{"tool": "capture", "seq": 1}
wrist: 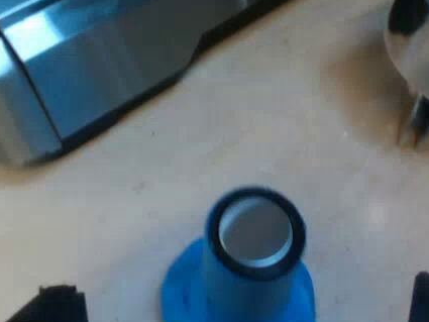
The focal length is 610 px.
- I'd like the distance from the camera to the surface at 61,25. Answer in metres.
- 0.195 m
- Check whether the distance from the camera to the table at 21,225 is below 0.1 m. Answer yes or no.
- no
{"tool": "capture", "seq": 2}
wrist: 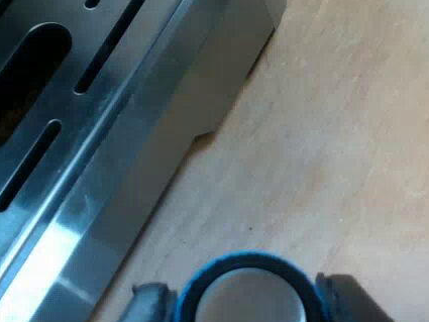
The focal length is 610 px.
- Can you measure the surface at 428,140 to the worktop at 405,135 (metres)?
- 0.010 m
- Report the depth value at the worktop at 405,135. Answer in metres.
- 0.257 m
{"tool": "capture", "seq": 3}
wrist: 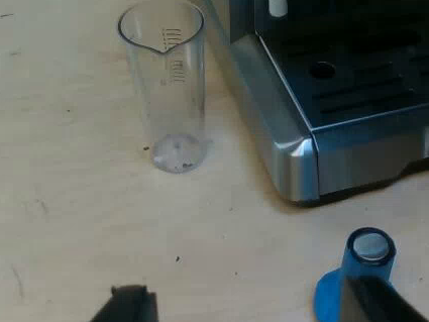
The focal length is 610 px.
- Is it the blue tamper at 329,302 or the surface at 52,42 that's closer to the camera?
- the blue tamper at 329,302
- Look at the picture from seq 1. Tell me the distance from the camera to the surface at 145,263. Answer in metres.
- 0.212 m
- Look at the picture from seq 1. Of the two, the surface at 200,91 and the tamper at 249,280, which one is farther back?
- the surface at 200,91
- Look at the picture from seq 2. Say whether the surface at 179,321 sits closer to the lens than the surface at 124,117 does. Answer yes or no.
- yes
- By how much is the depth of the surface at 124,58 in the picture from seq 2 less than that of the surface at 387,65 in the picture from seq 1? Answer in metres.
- 0.042 m
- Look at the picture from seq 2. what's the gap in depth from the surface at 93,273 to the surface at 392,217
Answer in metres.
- 0.032 m
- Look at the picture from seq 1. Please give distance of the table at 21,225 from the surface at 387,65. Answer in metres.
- 0.162 m
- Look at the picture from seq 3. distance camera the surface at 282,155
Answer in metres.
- 0.385 m
